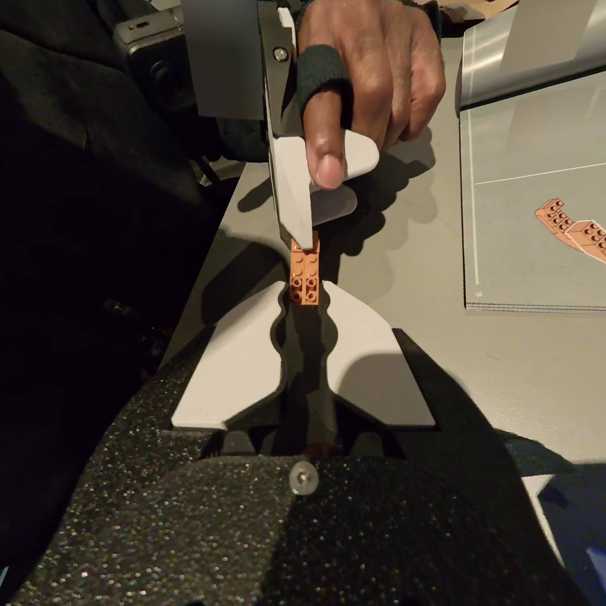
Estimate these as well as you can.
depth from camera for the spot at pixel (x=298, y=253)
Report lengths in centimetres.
Approximately 14.6 cm

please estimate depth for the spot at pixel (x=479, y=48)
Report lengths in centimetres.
Approximately 19.0 cm

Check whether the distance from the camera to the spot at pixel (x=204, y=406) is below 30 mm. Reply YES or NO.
NO

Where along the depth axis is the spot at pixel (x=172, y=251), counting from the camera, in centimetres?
Approximately 24.8 cm

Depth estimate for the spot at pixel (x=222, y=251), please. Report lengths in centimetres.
Approximately 27.1 cm

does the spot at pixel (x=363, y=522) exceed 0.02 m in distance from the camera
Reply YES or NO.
YES

